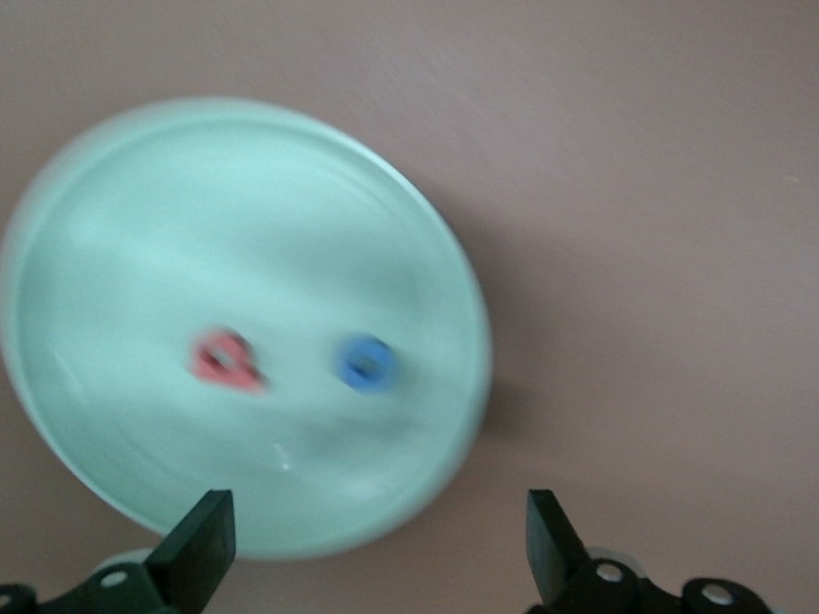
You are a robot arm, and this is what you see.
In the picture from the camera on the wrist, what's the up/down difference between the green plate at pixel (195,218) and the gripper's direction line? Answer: 9.8 cm up
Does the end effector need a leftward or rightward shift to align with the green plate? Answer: left
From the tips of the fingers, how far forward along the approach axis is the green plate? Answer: 5.4 cm
